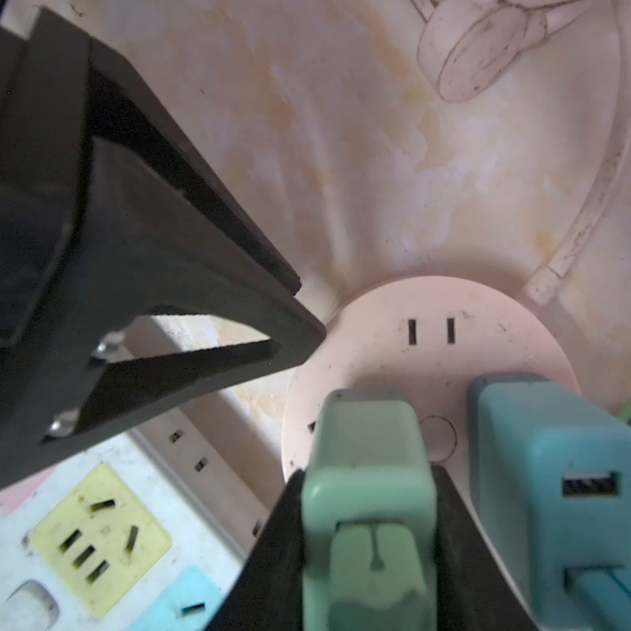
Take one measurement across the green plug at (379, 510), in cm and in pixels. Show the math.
Actual size ≈ 2.5 cm
Endpoints: (301, 510), (437, 510)
Size in the image = 437 - 301 = 136 px
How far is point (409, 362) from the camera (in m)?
0.13
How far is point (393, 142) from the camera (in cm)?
15.7
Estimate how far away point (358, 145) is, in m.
0.16
